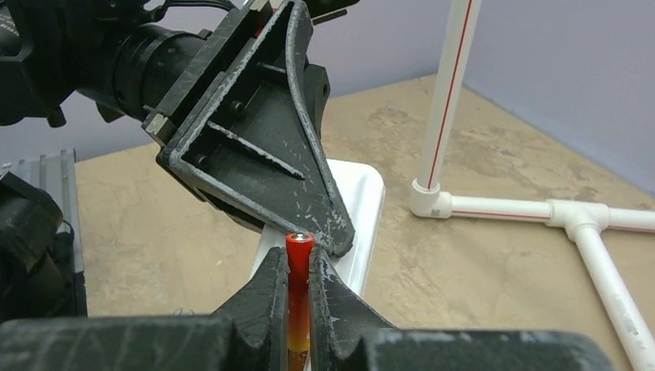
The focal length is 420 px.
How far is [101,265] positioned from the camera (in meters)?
0.46

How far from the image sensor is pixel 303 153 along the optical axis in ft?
0.59

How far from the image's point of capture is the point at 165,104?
182mm

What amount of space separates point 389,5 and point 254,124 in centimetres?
65.7

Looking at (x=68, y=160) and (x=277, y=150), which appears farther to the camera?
(x=68, y=160)

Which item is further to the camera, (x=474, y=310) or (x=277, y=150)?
(x=474, y=310)

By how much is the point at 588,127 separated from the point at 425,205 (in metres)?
0.34

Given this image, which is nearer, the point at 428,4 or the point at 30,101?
the point at 30,101

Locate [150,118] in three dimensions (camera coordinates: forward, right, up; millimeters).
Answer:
(173, -75, 29)

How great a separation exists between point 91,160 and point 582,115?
766 millimetres

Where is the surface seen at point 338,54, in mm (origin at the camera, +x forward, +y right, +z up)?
(762, 20, 241)

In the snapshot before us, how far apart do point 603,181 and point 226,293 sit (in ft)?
1.78

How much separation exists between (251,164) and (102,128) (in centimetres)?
56.6

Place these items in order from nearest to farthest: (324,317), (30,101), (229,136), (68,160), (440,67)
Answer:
(324,317)
(229,136)
(30,101)
(440,67)
(68,160)

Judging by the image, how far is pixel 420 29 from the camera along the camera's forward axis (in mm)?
819

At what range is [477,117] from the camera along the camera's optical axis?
736 mm

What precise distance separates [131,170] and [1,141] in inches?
7.57

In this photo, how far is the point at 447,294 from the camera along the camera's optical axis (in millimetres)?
448

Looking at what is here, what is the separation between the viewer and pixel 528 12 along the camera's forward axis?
27.44 inches

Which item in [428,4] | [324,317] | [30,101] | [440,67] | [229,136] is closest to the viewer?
[324,317]

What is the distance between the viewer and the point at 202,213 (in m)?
0.53

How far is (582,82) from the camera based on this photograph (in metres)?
0.65

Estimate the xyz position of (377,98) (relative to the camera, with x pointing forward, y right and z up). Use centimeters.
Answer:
(78.4, 9.2, 16.4)
